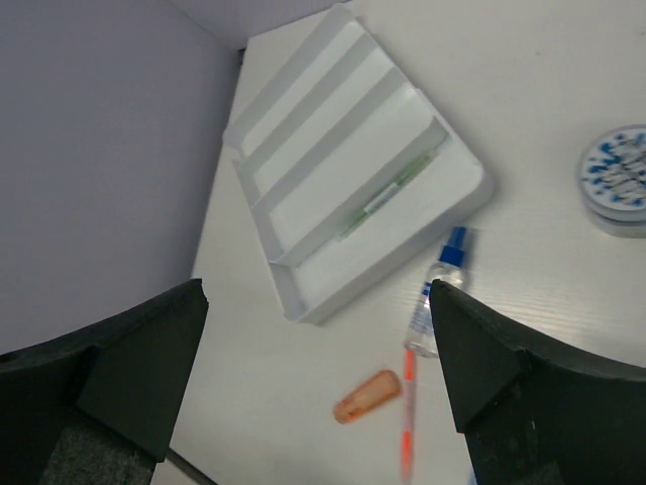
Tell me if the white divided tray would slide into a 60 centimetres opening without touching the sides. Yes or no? Yes.
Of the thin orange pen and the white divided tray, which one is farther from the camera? When the white divided tray and the thin orange pen are compared by camera distance, the farther is the white divided tray.
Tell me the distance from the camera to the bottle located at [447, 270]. In this image, the depth of the bottle located at [447, 270] is roughly 37.1 centimetres.
